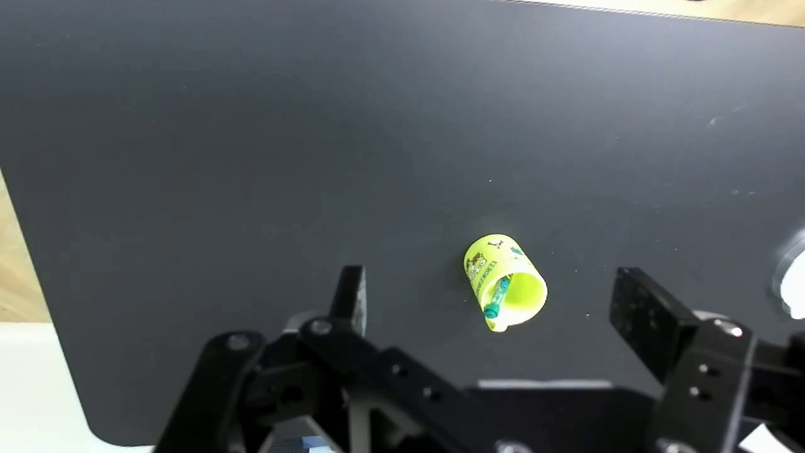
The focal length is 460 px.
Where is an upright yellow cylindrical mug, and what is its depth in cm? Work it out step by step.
Location: (485, 259)
Edges: (487, 235), (523, 321)
Span in pixels = √((523 - 487)² + (321 - 235)²) = 93 px
Real span ≈ 12.5 cm
Depth = focal length × real span / span in pixels = 460 × 12.5 / 93 = 61.8 cm
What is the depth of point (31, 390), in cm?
158.6
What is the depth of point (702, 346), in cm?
10.5
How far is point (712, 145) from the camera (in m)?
0.629
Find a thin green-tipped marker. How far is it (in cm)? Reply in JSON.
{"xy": [499, 296], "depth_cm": 58.8}
